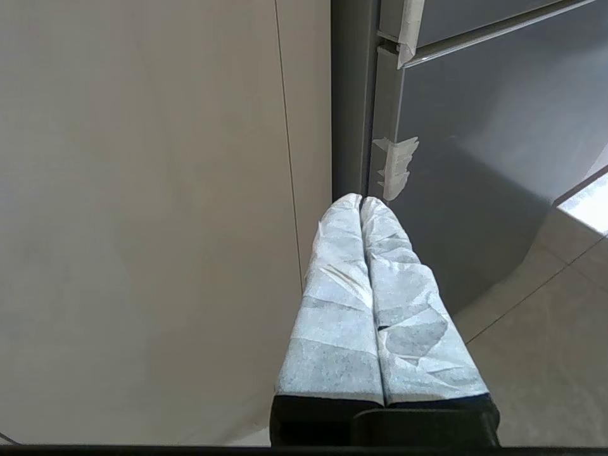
Which one is closer up, pixel (x=292, y=184) or pixel (x=87, y=189)?
Pixel (x=87, y=189)
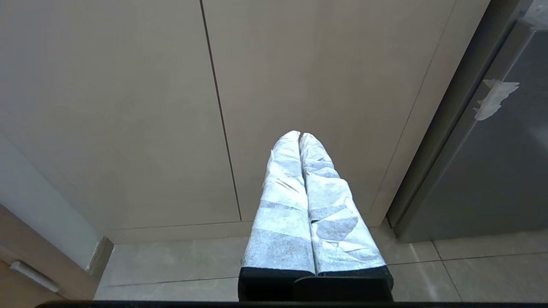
Which one is closer up, pixel (x=497, y=224) or pixel (x=224, y=133)?
Pixel (x=224, y=133)
